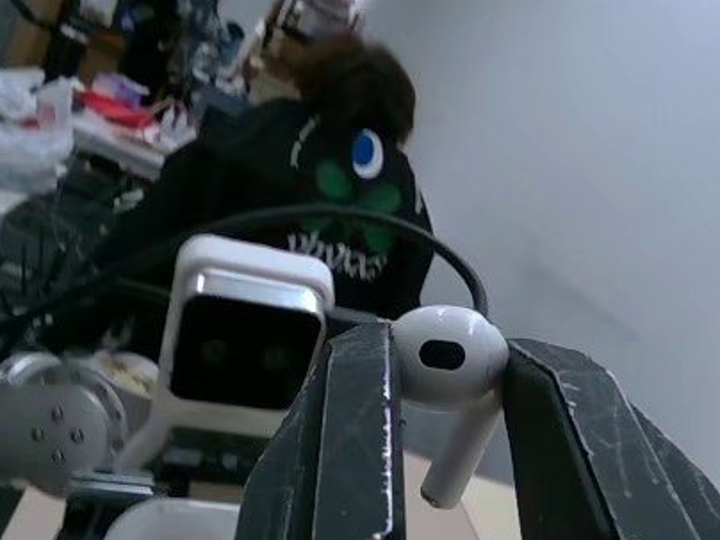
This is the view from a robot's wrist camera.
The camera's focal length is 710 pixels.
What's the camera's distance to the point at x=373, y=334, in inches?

The distance from the camera to the point at x=373, y=334 is 4 inches.

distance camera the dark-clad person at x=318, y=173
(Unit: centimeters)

The dark-clad person at x=318, y=173 appears at a camera distance of 97 centimeters.

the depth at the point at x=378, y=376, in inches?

Relative to the camera, the point at x=378, y=376 sits at a depth of 3 inches.

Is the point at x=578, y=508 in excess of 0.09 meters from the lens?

No

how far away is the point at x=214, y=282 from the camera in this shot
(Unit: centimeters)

The camera is separated from the point at x=214, y=282 by 19 centimeters.

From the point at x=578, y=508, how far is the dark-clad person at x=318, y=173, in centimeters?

The segment joining the point at x=578, y=508 and the dark-clad person at x=318, y=173 has a length of 93 centimeters.

